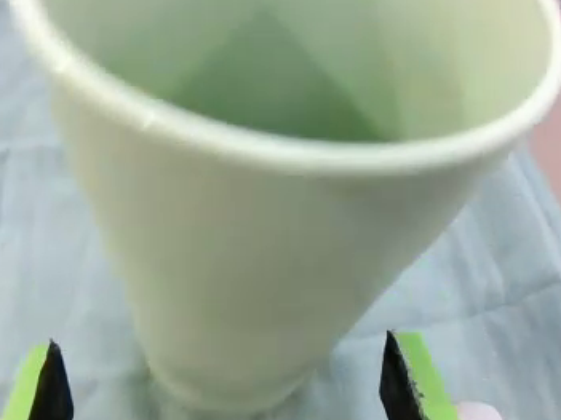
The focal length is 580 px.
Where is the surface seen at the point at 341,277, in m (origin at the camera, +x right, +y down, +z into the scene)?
(0.009, 0.010, 0.087)

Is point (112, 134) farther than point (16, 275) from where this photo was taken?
No

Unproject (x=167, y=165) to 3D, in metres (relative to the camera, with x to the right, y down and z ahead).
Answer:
(-0.013, -0.005, 0.063)

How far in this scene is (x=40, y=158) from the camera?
246 millimetres

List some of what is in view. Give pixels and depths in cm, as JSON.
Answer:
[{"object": "upright pale green tapered cup", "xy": [278, 192], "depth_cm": 6.2}]

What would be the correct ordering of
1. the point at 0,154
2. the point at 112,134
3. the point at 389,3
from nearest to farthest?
the point at 112,134 → the point at 389,3 → the point at 0,154

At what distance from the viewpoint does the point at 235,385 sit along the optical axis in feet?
0.507

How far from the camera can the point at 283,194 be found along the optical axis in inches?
2.45

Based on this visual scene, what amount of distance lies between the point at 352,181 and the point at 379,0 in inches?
2.79

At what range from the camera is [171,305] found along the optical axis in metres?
0.107

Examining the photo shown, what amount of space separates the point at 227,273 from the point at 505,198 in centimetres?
20.3

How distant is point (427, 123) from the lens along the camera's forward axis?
0.121 meters

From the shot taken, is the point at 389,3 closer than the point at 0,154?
Yes

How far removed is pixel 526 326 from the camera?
8.73 inches

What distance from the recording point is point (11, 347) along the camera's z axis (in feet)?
0.643

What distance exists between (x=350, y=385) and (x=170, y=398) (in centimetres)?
6.7

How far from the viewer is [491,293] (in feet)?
0.760

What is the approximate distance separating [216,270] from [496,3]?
67 millimetres
